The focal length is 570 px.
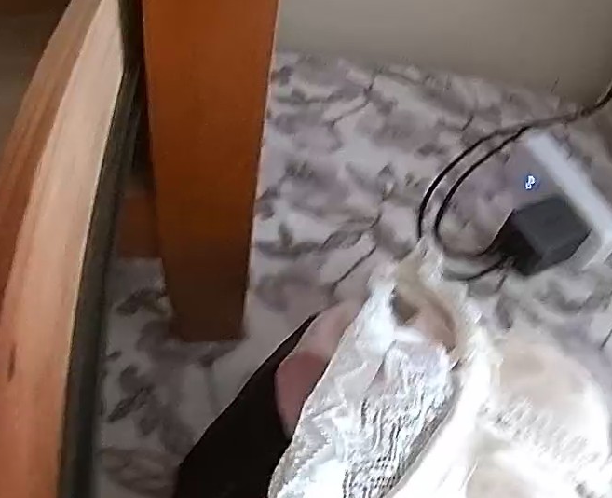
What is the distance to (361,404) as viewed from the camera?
0.16 metres

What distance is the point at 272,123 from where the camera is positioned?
0.49 m

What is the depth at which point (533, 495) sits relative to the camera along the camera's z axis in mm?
161

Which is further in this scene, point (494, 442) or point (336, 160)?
point (336, 160)

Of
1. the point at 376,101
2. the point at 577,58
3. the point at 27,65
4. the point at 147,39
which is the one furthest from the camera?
the point at 577,58

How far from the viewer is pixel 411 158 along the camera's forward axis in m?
0.49

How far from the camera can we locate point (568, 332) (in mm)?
401

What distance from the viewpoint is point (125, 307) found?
0.36 metres

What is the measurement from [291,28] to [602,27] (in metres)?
0.35

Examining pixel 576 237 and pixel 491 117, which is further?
pixel 491 117

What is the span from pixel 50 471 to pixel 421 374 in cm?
11.3

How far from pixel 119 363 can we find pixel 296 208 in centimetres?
17.6

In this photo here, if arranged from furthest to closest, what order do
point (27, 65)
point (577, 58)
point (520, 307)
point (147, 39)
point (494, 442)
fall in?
point (577, 58), point (520, 307), point (27, 65), point (147, 39), point (494, 442)

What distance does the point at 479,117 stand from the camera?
556mm

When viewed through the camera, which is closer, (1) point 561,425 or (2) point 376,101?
(1) point 561,425

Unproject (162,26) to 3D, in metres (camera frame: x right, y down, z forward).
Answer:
(-0.049, -0.083, 0.193)

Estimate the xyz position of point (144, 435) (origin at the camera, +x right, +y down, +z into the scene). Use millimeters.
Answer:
(-93, 104, 305)

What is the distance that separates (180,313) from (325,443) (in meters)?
0.20

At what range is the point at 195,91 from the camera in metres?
0.22

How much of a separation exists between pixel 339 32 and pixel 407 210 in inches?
9.68

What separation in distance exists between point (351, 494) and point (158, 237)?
0.581ft

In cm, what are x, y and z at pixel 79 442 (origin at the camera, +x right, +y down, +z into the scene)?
(-5.5, 4.4, 12.4)

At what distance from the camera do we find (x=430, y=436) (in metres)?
0.16
